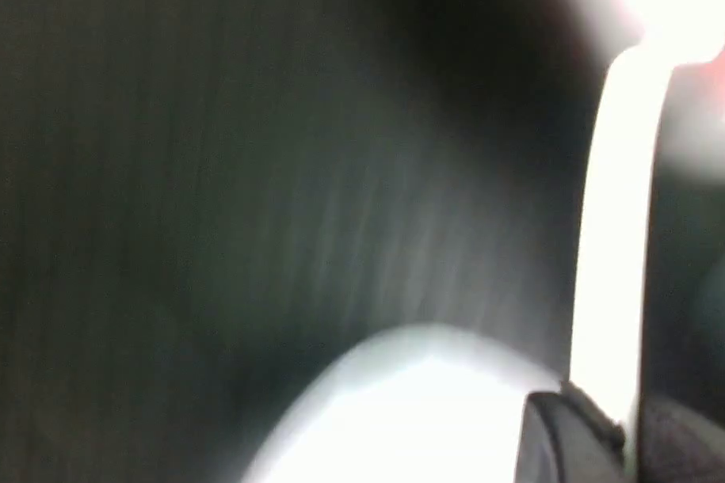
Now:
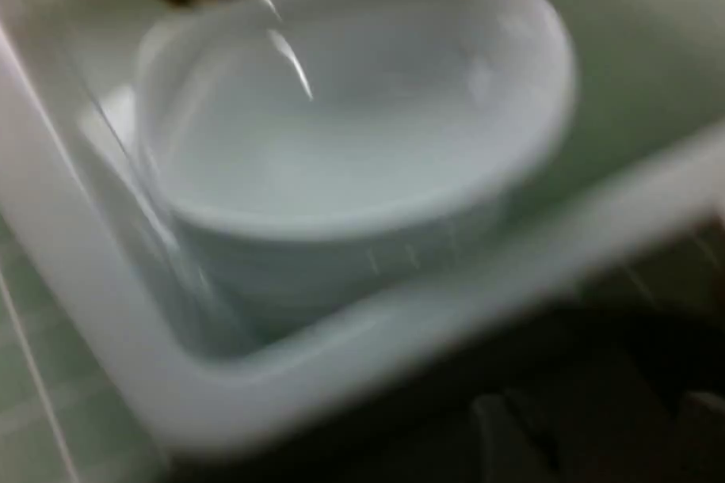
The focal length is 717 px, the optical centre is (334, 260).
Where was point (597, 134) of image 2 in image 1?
out of view
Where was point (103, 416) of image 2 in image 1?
out of view
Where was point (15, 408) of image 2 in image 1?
out of view
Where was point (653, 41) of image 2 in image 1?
out of view
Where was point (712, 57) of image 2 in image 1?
out of view
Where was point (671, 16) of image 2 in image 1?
out of view
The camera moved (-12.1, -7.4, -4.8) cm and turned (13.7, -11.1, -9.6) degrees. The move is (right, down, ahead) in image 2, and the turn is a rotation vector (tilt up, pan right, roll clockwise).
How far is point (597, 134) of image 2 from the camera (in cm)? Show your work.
Match in image 1: out of view, so can't triangulate
Depth: about 36.7 cm
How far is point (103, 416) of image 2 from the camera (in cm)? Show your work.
Match in image 1: out of view, so can't triangulate
Depth: about 33.0 cm
